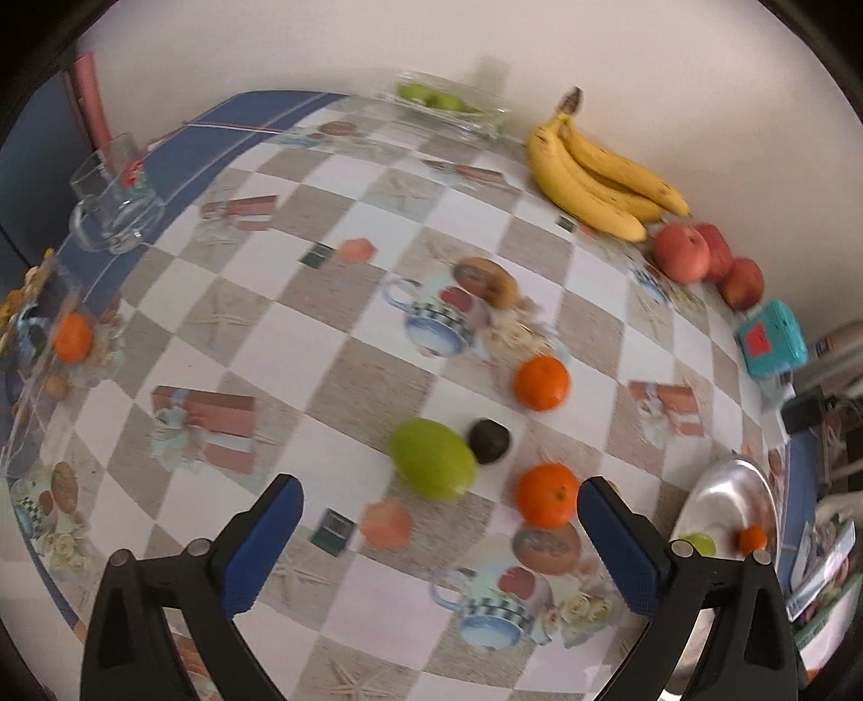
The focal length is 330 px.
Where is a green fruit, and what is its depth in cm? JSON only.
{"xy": [432, 458], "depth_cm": 16.4}
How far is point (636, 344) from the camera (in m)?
0.255
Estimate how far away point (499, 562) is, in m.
0.178
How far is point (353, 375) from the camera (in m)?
0.209
